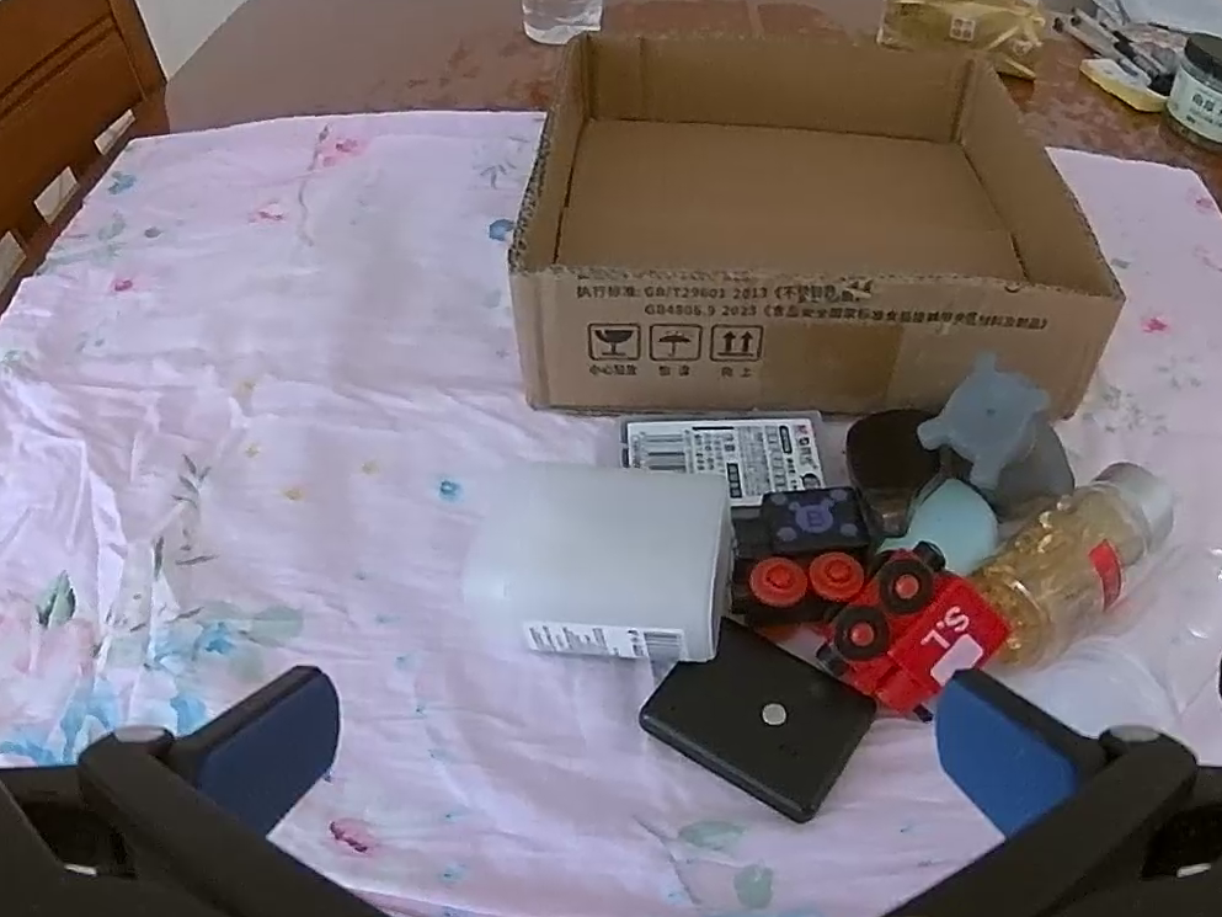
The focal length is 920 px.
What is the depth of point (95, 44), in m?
0.59
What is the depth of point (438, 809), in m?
0.28
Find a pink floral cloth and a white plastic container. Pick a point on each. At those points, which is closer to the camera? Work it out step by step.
Pink floral cloth: at (222, 440), depth ≈ 37.8 cm
White plastic container: at (585, 556), depth ≈ 29.2 cm
Depths: 29.2 < 37.8
Answer: white plastic container
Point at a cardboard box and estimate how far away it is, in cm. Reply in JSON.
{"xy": [748, 223], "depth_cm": 46.7}
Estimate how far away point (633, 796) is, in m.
0.28
